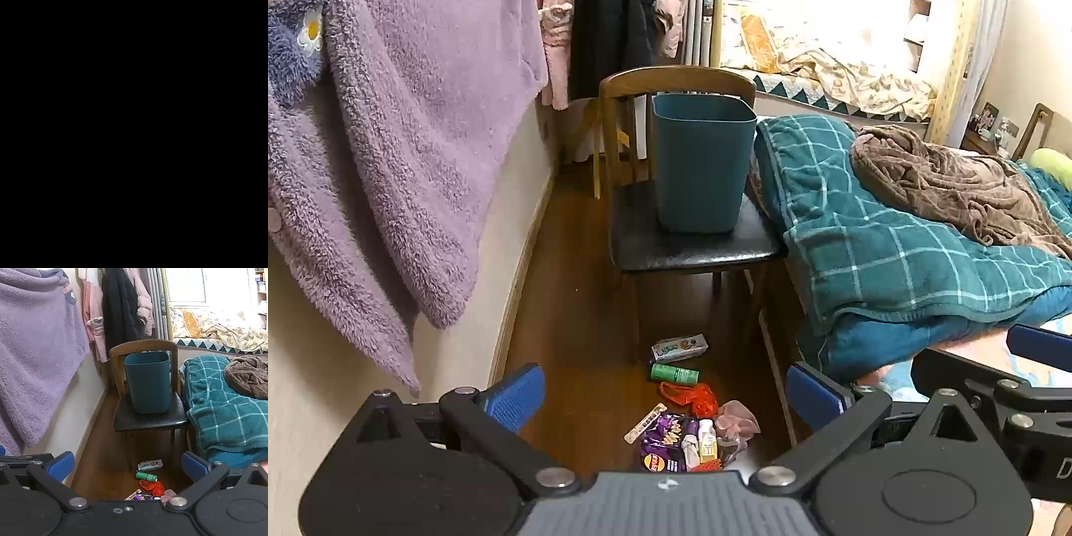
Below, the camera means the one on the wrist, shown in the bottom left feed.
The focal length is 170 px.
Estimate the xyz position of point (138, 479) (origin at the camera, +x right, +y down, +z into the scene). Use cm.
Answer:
(3.2, 50.5, 104.0)

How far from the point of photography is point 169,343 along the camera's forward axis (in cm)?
98.2

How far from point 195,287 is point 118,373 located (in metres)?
1.935

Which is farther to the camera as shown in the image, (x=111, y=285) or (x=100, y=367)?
(x=100, y=367)

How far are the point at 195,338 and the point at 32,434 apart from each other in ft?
6.145

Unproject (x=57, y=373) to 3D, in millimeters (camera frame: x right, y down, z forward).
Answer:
(-395, -150, 811)

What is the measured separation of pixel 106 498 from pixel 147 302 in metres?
1.597

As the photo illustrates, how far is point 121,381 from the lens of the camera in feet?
3.750

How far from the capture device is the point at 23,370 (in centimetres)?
54.5

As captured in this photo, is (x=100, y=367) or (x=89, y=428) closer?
(x=89, y=428)

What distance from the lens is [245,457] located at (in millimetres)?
493

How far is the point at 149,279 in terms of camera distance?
133.4 centimetres

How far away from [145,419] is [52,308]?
0.804 m

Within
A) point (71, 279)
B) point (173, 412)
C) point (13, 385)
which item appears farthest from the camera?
point (71, 279)

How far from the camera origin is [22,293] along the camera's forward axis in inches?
19.15

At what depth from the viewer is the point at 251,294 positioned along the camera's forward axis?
1747 mm

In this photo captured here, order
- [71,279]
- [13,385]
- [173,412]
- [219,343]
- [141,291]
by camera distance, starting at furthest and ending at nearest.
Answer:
[219,343] > [141,291] > [71,279] > [173,412] > [13,385]

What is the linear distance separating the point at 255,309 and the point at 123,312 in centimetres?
212.3

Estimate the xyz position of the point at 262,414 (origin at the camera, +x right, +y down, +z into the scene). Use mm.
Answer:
(493, 39, 520)

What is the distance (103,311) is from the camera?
136.5 centimetres

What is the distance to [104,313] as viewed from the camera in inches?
53.69

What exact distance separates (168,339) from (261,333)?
1.261 m

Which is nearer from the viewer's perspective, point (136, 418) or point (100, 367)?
point (136, 418)
